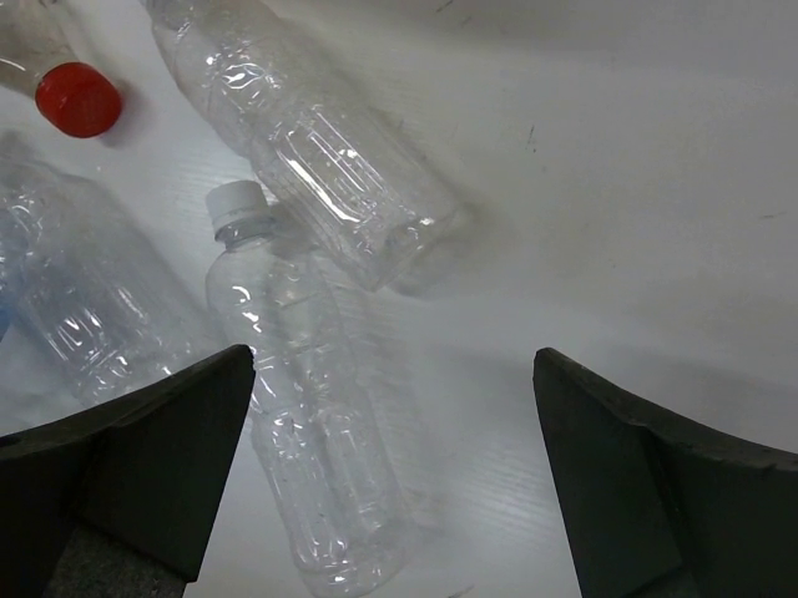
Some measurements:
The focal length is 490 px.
<question>For alignment with the red cap, is a rightward move of the end effector required?</question>
<answer>No.</answer>
<question>If you want to line up with the bottle @ <319, 449>, is it a left or a right move?</question>
<answer>Left.</answer>
<question>Would moving the gripper 0.1 m in its pointing direction leave it still before the red cap?</question>
<answer>Yes.</answer>
